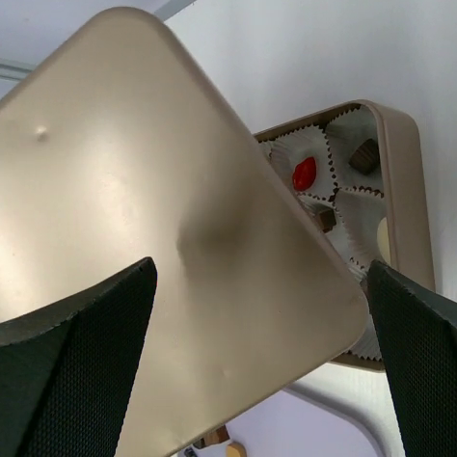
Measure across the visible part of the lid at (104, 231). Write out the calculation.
Physical size ≈ 17.9 cm
Opposite edges: (1, 100), (244, 409)
Size in pixels = √((244 - 1)² + (409 - 100)²) = 393 px
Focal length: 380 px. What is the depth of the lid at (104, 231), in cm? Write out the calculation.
Depth = focal length × physical size / size in pixels = 380 × 17.9 / 393 = 17.3 cm
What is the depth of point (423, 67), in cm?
26.9
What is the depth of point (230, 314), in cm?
17.4
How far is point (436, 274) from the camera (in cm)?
27.4
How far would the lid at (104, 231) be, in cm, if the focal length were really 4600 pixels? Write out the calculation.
Depth = focal length × physical size / size in pixels = 4600 × 17.9 / 393 = 209.5 cm
